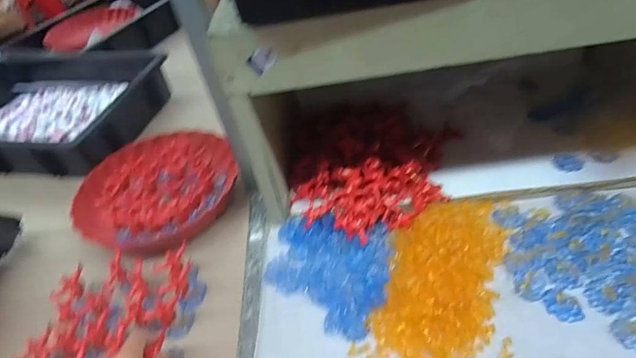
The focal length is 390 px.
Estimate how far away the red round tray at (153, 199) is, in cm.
58.8
